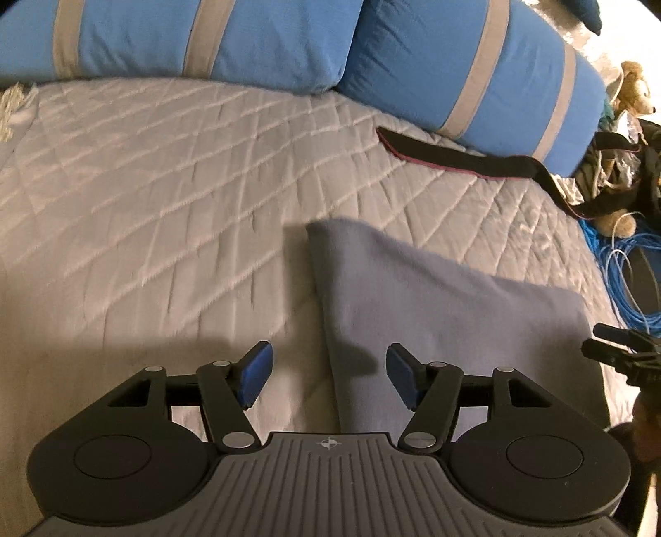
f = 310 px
### From the viewpoint of this shot, is pixel 436,347 under 0.33 metres away? Yes or no?
yes

### So how far away from us is pixel 414,109 in this picture? Answer in a sentence.
Pixel 414,109 has a depth from the camera of 0.410 metres.

### Quick one: depth of pixel 381,106? Answer in a sentence.
From the lens, pixel 381,106 is about 0.408 metres away.

### please estimate depth for pixel 213,392
Answer in a sentence.
Pixel 213,392 is at a depth of 0.080 metres.

### What's the range from the camera to pixel 464,381? Answer in a sentence.
From the look of it, pixel 464,381 is 0.092 metres from the camera.

